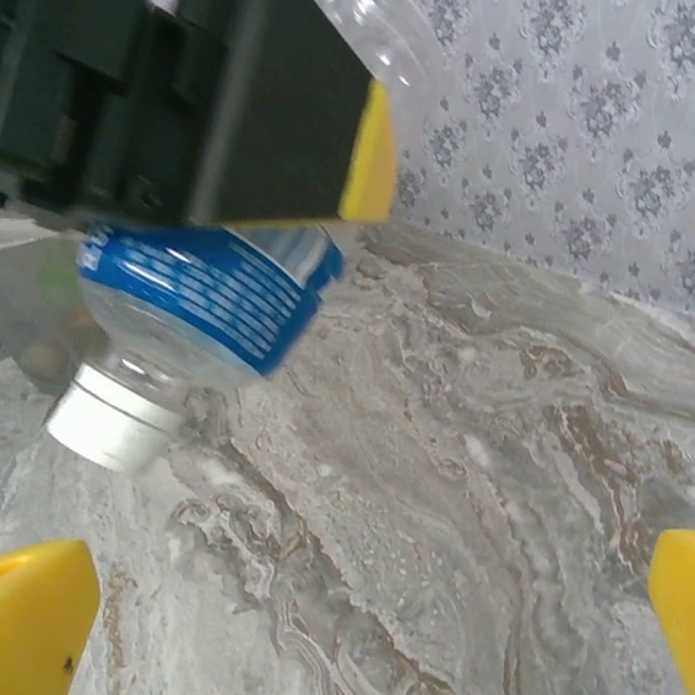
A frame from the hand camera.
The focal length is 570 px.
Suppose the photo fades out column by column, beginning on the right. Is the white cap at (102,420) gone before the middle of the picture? no
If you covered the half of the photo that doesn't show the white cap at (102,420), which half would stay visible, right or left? left
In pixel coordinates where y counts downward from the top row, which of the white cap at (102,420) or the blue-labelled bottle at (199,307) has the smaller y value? the blue-labelled bottle
